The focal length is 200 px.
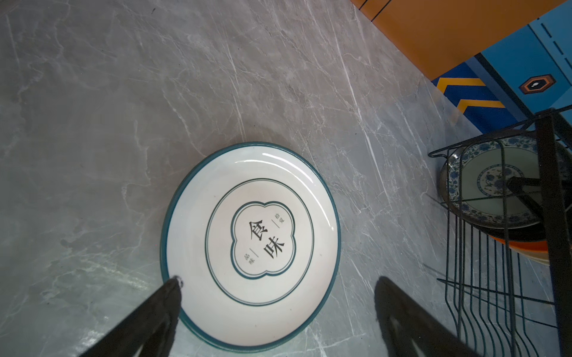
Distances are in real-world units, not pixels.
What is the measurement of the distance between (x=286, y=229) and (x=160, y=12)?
0.923 ft

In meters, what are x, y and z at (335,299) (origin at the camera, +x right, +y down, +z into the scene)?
(0.074, 0.152, 0.261)

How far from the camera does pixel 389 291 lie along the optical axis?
0.086m

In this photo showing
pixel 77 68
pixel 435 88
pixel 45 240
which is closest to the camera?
pixel 45 240

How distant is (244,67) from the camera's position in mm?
270

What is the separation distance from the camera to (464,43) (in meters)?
0.404

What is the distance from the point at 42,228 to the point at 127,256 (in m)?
0.067

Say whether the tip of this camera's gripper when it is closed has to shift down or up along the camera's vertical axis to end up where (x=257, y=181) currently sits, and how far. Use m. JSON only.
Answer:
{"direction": "up", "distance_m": 0.045}

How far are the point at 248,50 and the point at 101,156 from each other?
0.210 meters

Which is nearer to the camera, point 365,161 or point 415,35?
point 365,161

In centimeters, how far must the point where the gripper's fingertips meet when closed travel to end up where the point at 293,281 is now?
13.0

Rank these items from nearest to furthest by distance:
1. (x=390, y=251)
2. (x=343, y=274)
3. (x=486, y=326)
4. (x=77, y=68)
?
1. (x=77, y=68)
2. (x=343, y=274)
3. (x=390, y=251)
4. (x=486, y=326)

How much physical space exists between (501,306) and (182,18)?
73.1 centimetres

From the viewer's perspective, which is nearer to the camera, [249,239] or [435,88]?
[249,239]

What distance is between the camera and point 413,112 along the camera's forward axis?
40.8 centimetres

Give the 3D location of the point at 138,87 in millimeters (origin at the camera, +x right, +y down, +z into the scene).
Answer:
(-150, -87, 215)

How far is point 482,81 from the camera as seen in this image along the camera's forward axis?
44.7cm

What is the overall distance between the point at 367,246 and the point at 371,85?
0.267 metres

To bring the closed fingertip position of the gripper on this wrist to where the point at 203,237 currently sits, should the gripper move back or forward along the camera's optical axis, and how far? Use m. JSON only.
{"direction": "forward", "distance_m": 0.091}

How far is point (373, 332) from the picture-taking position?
0.900ft

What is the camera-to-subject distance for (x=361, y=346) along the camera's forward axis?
0.864 ft

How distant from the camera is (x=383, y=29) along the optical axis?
0.436 metres

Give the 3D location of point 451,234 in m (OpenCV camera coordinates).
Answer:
(0.330, 0.106, 0.382)

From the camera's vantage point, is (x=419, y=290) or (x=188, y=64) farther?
(x=419, y=290)

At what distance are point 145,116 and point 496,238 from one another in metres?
0.550

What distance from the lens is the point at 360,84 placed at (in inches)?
14.15

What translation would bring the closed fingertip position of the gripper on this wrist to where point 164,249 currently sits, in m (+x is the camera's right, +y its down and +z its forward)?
(-0.091, 0.005, 0.067)
